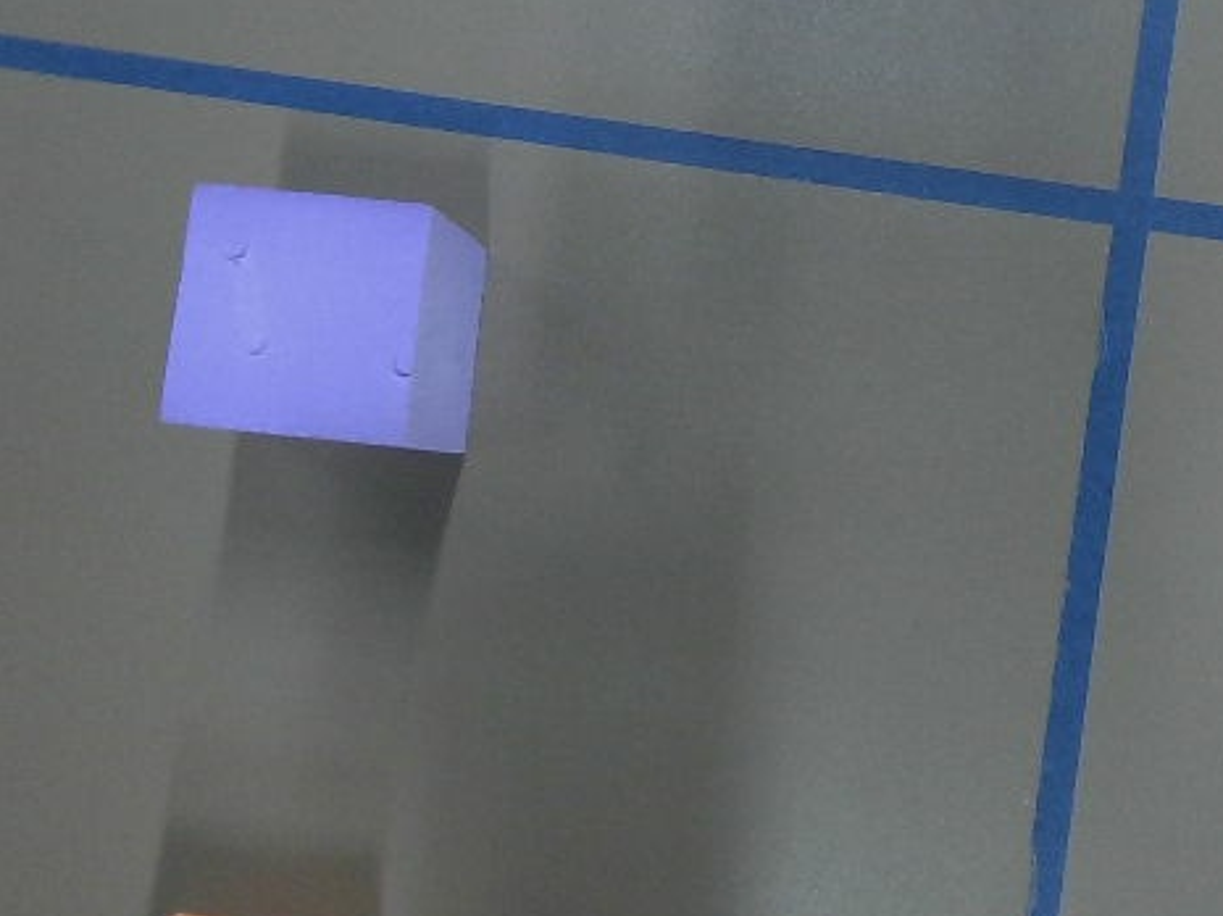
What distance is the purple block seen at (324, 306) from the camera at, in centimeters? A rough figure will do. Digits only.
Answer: 30
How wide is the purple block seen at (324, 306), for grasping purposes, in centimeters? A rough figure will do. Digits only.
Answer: 8
